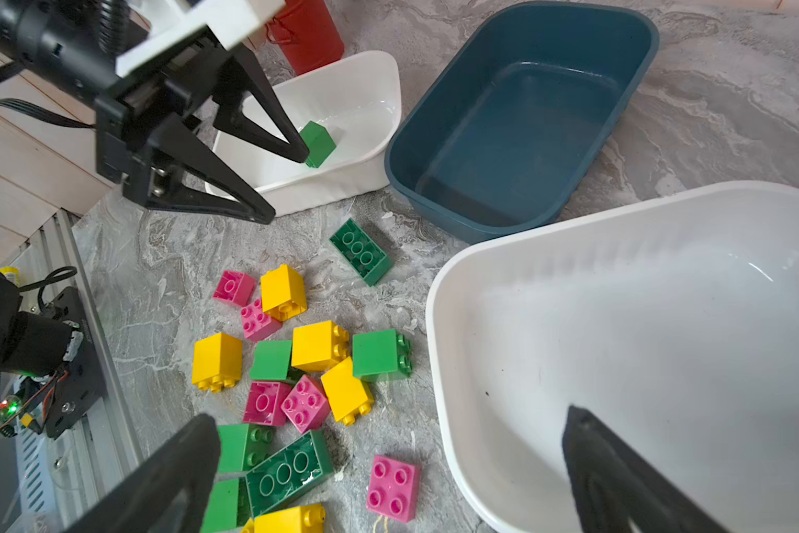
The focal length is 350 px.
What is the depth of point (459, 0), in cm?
52.1
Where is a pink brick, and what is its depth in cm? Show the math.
Pixel: (394, 485)
Edge pixels: (369, 484), (417, 493)
Apparent span = √((417 - 369)² + (493 - 484)²) = 49 px
Real span ≈ 3.5 cm
Depth = focal length · real span / apparent span = 350 · 3.5 / 49 = 25.0 cm
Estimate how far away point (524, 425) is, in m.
0.25
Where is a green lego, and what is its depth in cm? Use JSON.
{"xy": [355, 245], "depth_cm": 35.4}
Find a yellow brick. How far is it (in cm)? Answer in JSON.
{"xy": [321, 347], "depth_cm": 30.1}
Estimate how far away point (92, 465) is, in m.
0.36
